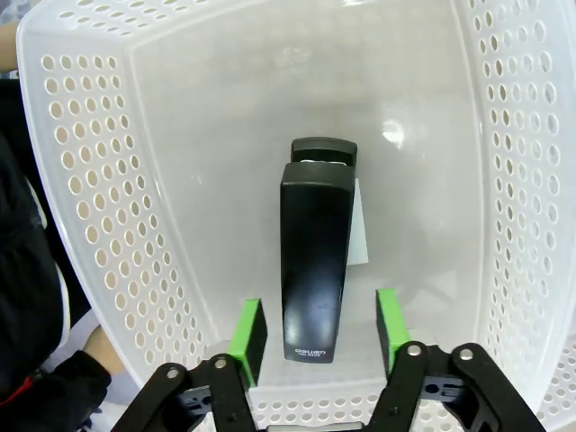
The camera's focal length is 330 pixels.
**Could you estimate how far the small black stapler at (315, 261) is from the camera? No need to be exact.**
0.14 metres

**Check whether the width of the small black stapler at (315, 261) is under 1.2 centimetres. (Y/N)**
N

